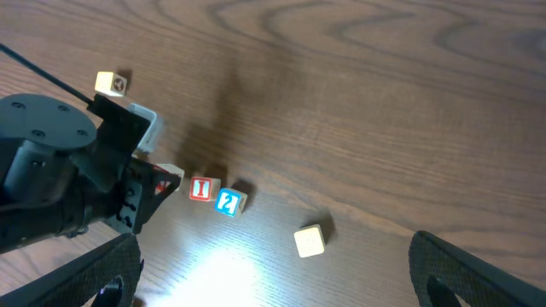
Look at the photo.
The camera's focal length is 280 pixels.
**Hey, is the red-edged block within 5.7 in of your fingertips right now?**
No

